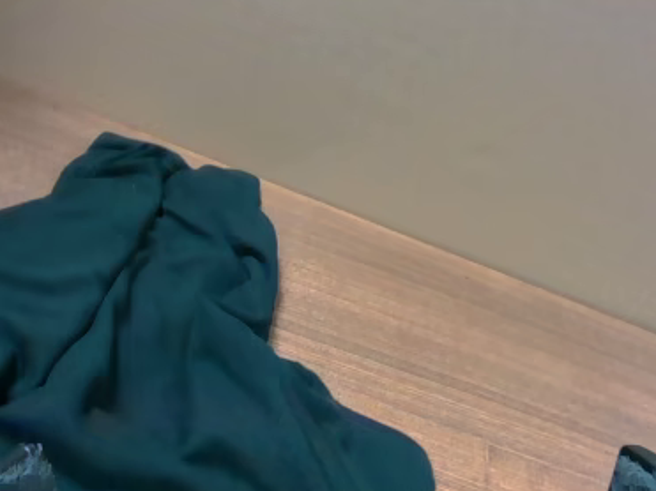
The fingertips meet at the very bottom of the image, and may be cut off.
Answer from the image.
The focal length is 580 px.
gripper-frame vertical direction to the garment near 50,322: Down.
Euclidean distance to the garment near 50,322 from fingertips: 261 mm.
